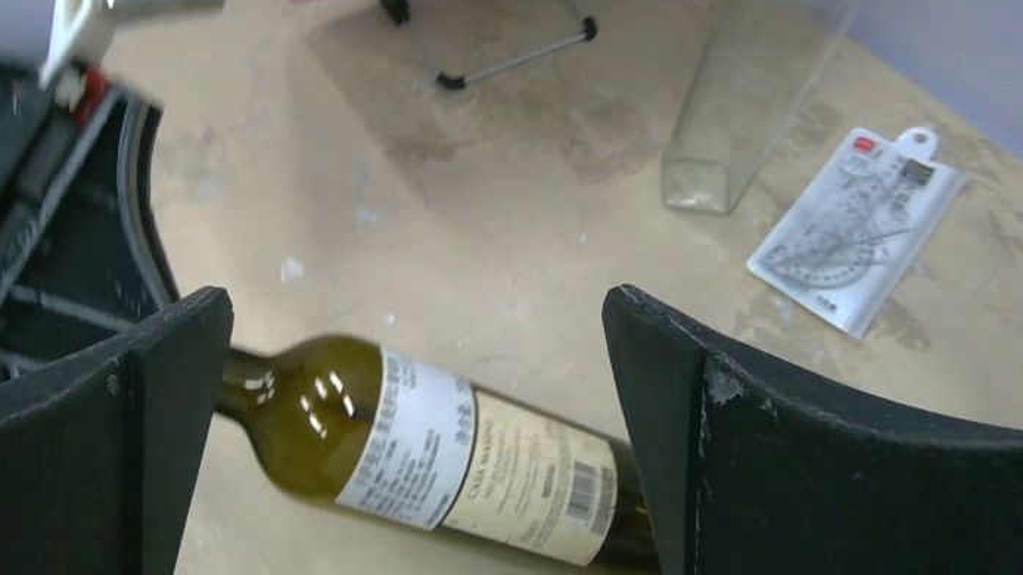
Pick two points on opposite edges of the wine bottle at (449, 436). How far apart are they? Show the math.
Physical size: about 6.4 cm
Edge pixels: (426, 530), (464, 380)
Size in pixels = sqrt((464 - 426)^2 + (530 - 380)^2) = 155 px
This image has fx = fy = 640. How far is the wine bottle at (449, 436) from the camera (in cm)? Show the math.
Depth = focal length * physical size / size in pixels = 640 * 6.4 / 155 = 26.4 cm
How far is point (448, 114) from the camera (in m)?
0.54
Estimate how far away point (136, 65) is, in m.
0.60
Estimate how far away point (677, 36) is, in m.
0.57
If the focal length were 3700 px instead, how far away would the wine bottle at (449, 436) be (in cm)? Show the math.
Depth = focal length * physical size / size in pixels = 3700 * 6.4 / 155 = 152.8 cm
